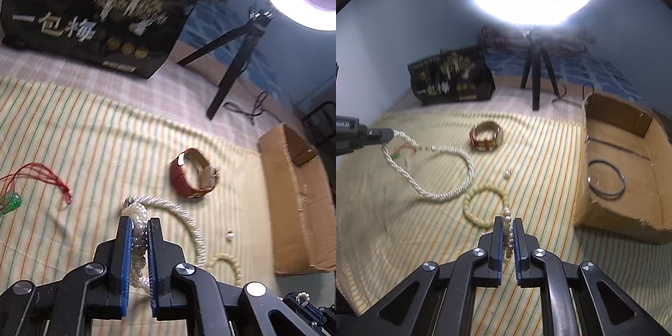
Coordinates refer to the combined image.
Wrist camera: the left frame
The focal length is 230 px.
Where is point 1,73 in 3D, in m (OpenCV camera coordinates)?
(-0.192, -0.112, 0.202)

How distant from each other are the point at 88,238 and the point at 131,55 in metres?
0.24

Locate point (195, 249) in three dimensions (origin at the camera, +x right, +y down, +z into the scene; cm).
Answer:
(3.2, 9.0, 24.4)

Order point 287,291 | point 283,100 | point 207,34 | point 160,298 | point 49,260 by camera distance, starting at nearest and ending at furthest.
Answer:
point 160,298, point 49,260, point 287,291, point 207,34, point 283,100

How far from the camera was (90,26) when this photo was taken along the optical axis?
0.24m

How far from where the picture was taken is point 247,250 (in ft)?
0.93

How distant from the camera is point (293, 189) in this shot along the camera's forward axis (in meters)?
0.31

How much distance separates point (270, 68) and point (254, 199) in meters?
0.79

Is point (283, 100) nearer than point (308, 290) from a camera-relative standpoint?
No

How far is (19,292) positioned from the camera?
0.06 metres

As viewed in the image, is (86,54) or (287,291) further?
(287,291)

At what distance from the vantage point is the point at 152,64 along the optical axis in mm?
309

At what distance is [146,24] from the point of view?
0.840 ft

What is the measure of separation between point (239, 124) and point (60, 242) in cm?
36.7

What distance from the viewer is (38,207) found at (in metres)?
0.17

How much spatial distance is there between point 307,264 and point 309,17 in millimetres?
357

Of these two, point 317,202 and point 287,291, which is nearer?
point 287,291

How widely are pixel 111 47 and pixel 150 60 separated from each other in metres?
0.06

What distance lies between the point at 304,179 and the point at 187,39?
1.462 ft

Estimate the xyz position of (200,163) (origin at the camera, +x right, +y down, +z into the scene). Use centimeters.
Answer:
(4.2, -0.6, 29.5)

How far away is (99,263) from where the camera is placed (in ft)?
0.26

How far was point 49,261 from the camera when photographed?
0.525 ft

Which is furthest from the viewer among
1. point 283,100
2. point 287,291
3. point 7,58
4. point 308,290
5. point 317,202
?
point 283,100
